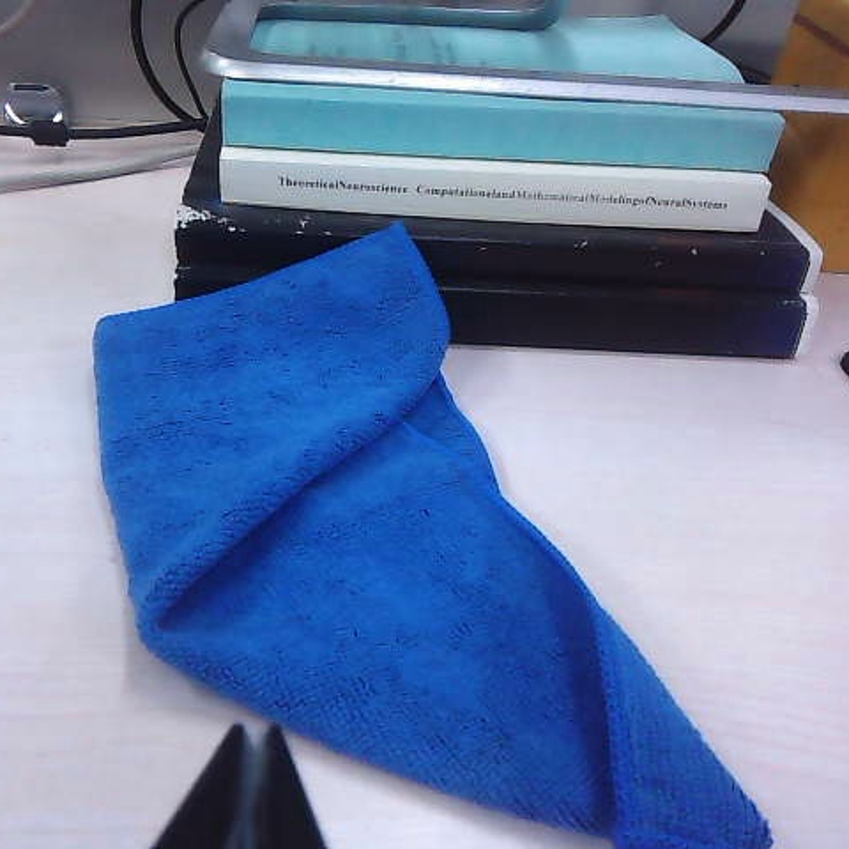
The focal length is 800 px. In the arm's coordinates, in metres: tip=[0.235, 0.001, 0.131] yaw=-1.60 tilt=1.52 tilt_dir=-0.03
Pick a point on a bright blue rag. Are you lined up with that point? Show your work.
Bright blue rag: at (354, 566)
Going straight down, the gripper lands: below the picture
Gap right in the picture ≈ 0.017 m
Gap up in the picture ≈ 0.129 m
Picture right, in the arm's axes = (cos(yaw), sin(yaw)) = (cos(-1.60), sin(-1.60)) = (-0.029, -1.000)
Picture up, in the arm's axes = (-sin(yaw), cos(yaw)) = (1.000, -0.029)
Move = gap right * picture right + gap up * picture up = 0.017 * (-0.029, -1.000) + 0.129 * (1.000, -0.029) = (0.129, -0.021) m
Goal = tip + move = (0.235, 0.001) + (0.129, -0.021) = (0.364, -0.020) m
Length of the move = sqrt(0.129^2 + (-0.021)^2) = 0.131 m
Lined up (within 0.02 m)? 0.131 >= 0.02, so no
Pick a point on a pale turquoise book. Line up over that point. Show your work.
Pale turquoise book: at (496, 110)
Going straight down, the gripper lands: below the picture
Gap right in the picture ≈ 0.077 m
Gap up in the picture ≈ 0.324 m
Picture right, in the arm's axes = (cos(yaw), sin(yaw)) = (cos(-1.60), sin(-1.60)) = (-0.029, -1.000)
Picture up, in the arm's axes = (-sin(yaw), cos(yaw)) = (1.000, -0.029)
Move = gap right * picture right + gap up * picture up = 0.077 * (-0.029, -1.000) + 0.324 * (1.000, -0.029) = (0.322, -0.086) m
Goal = tip + move = (0.235, 0.001) + (0.322, -0.086) = (0.557, -0.085) m
Length of the move = sqrt(0.322^2 + (-0.086)^2) = 0.333 m
Lined up before the move (within 0.02 m)? 0.333 >= 0.02, so no
